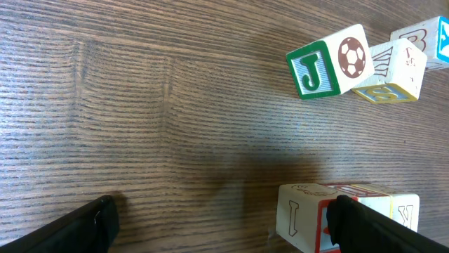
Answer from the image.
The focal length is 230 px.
tool tip to the pale figure cube near (331, 63) along axis (meters) ... 0.043
hand lateral shift for the pale figure cube near (331, 63) (meters) ... right by 0.053
the pale figure cube near (331, 63) up/down from approach axis (gripper frame) (meters) ... up by 0.051
